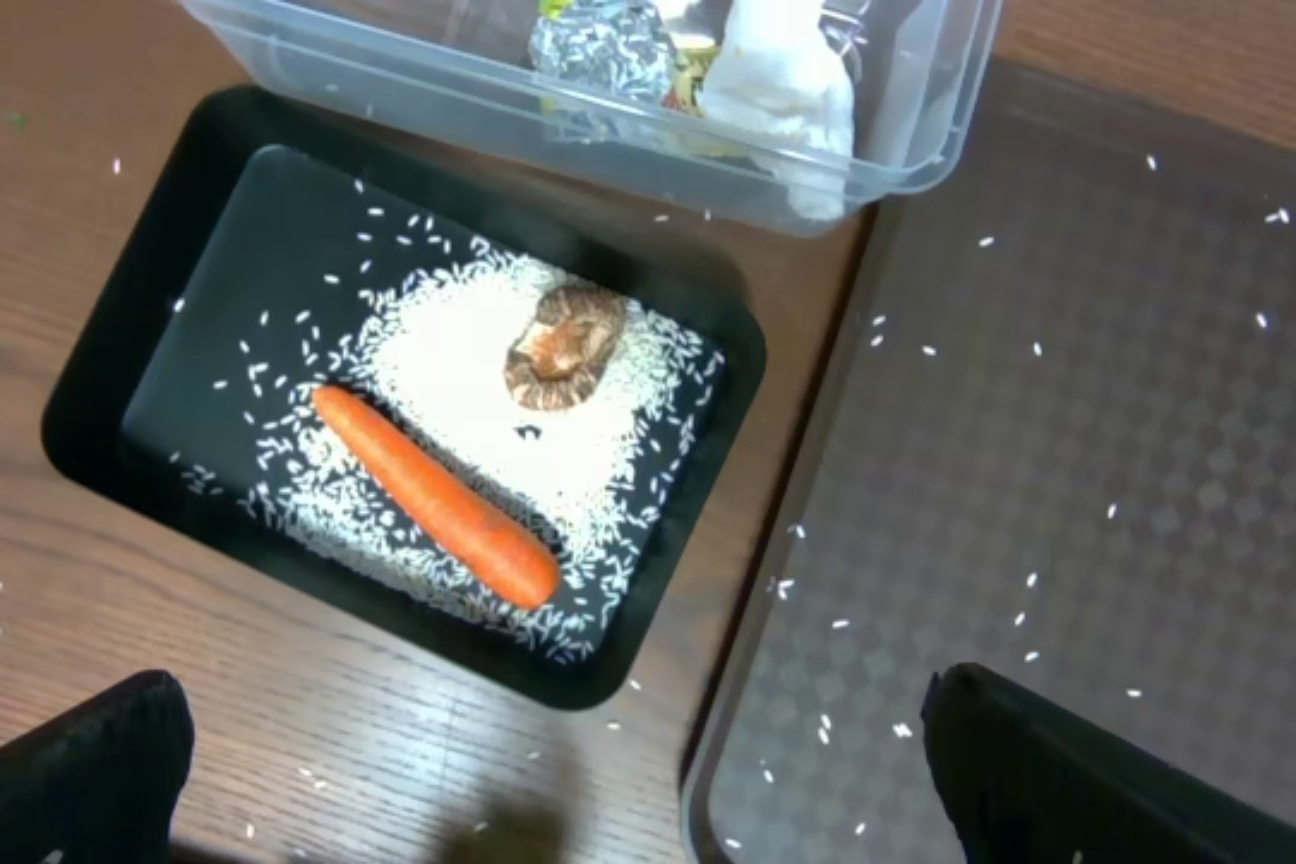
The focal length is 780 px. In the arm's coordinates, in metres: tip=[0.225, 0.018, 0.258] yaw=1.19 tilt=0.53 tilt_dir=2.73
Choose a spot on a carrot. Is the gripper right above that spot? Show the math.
Carrot: at (471, 529)
Spot straight below the gripper: (548, 553)
Error right in the picture ≈ -0.033 m
Error up in the picture ≈ 0.010 m
Picture right, in the arm's axes = (cos(yaw), sin(yaw)) = (cos(1.19), sin(1.19)) = (0.372, 0.928)
Picture up, in the arm's axes = (-sin(yaw), cos(yaw)) = (-0.928, 0.372)
Move = error right × picture right + error up × picture up = -0.033 × (0.372, 0.928) + 0.010 × (-0.928, 0.372) = (-0.022, -0.027) m
Target = tip + move = (0.225, 0.018) + (-0.022, -0.027) = (0.203, -0.009) m
Length of the move = √((-0.022)² + (-0.027)²) = 0.035 m
Lined up (within 0.02 m)? 0.035 ≥ 0.02, so no
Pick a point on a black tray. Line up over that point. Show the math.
Black tray: at (248, 121)
Spot straight below the gripper: (548, 553)
Error right in the picture ≈ -0.142 m
Error up in the picture ≈ 0.198 m
Picture right, in the arm's axes = (cos(yaw), sin(yaw)) = (cos(1.19), sin(1.19)) = (0.372, 0.928)
Picture up, in the arm's axes = (-sin(yaw), cos(yaw)) = (-0.928, 0.372)
Move = error right × picture right + error up × picture up = -0.142 × (0.372, 0.928) + 0.198 × (-0.928, 0.372) = (-0.237, -0.058) m
Target = tip + move = (0.225, 0.018) + (-0.237, -0.058) = (-0.012, -0.040) m
Length of the move = √((-0.237)² + (-0.058)²) = 0.244 m
Already lined up (within 0.02 m)? 0.244 ≥ 0.02, so no
